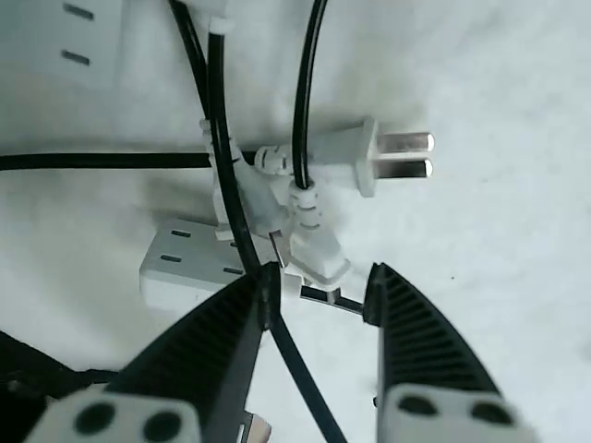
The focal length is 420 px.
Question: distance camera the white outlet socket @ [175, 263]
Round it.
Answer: 0.14m.

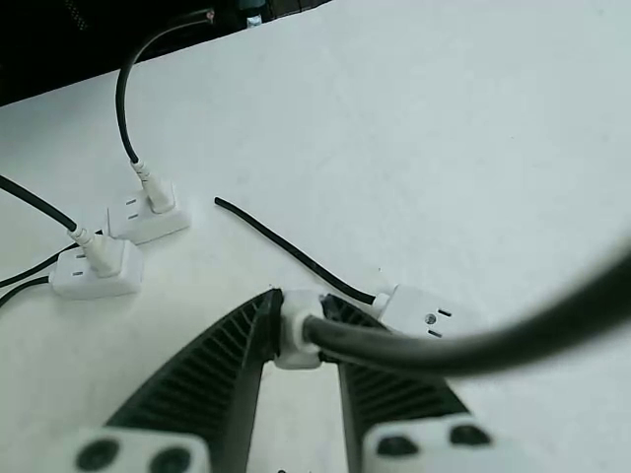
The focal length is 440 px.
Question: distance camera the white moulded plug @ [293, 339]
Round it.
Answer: 0.12m.

